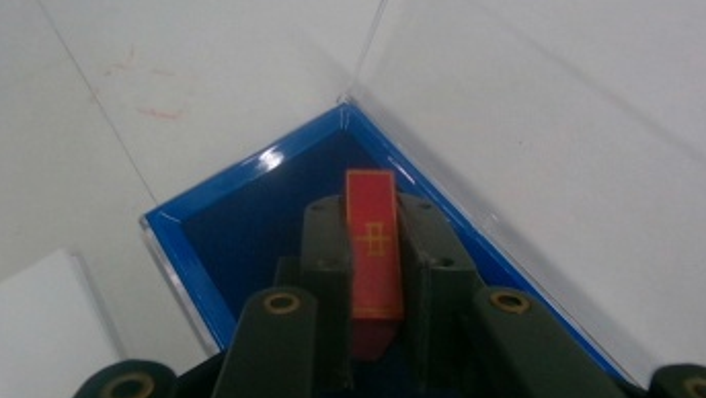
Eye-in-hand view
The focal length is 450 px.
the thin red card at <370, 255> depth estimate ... 4 in
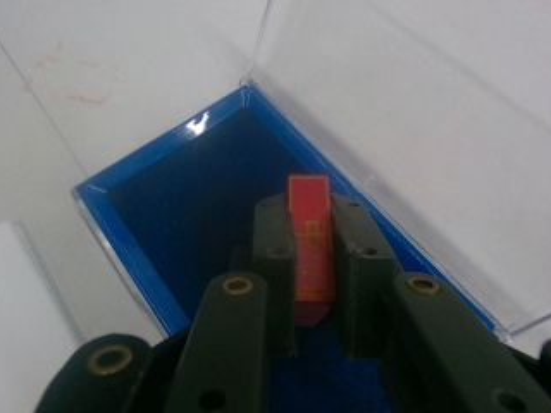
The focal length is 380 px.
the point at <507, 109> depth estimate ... 7 in
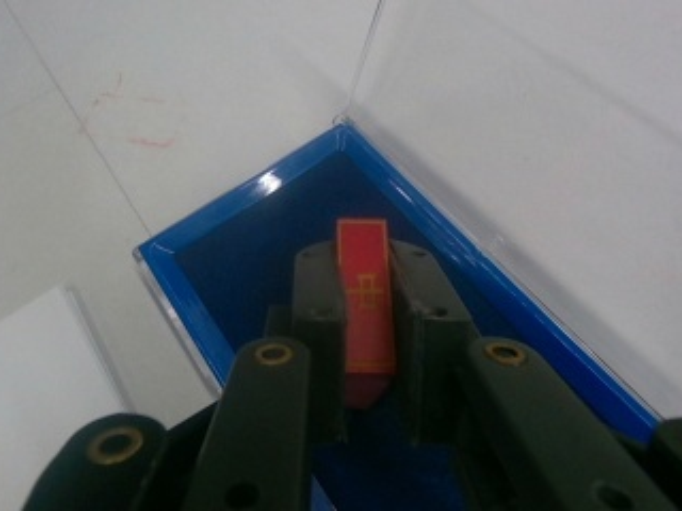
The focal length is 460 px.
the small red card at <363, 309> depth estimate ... 4 in
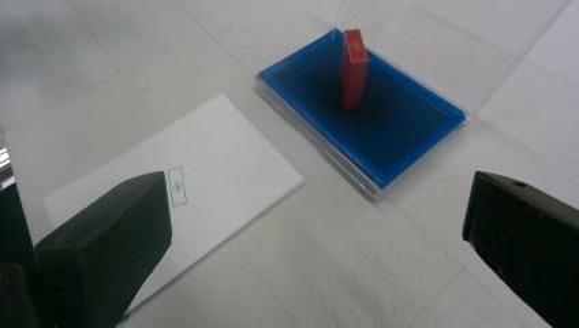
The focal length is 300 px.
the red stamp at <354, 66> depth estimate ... 7 in
